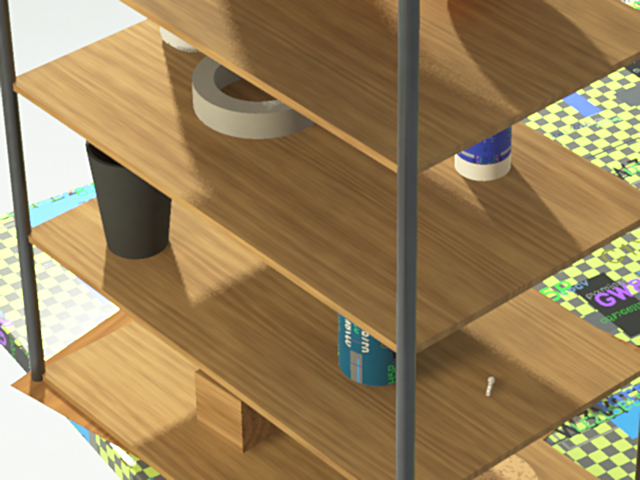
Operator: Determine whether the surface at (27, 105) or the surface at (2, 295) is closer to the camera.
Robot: surface at (2, 295)
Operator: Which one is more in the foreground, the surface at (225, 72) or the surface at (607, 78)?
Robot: surface at (225, 72)
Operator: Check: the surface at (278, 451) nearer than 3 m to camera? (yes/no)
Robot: Yes.
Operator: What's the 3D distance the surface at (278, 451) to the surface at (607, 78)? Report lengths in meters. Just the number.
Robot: 0.70
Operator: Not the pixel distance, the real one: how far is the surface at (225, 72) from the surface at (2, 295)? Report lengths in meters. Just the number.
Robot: 0.43
